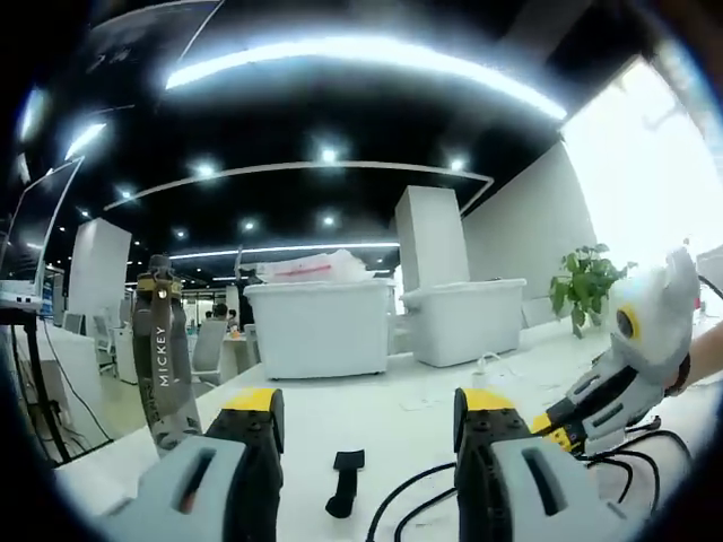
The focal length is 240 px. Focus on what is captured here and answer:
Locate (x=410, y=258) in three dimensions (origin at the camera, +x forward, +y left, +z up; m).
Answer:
(3.214, -0.560, 0.237)

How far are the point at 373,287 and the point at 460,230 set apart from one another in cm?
284.0

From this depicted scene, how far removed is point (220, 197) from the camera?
3112mm

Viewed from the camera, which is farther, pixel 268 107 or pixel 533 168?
pixel 533 168

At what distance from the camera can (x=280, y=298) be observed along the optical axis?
623 mm

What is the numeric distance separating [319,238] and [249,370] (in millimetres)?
4440

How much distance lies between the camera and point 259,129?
2.087m

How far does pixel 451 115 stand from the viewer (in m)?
2.057

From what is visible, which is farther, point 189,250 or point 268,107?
point 189,250

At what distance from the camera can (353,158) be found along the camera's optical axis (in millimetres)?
2805

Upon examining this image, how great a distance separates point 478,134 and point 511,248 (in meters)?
1.706

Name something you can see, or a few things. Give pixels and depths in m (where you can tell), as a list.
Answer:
- black data cable (428, 505)
- white desktop (373, 395): 0.474 m
- black Velcro strap (343, 483)
- grey bottle (162, 361)

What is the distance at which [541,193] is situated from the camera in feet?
7.649

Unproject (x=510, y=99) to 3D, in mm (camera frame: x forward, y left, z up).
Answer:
(1657, -1478, 1845)

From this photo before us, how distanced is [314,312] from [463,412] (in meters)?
0.587

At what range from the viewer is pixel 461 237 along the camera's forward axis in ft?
10.183

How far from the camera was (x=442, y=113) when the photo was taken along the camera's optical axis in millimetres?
2039
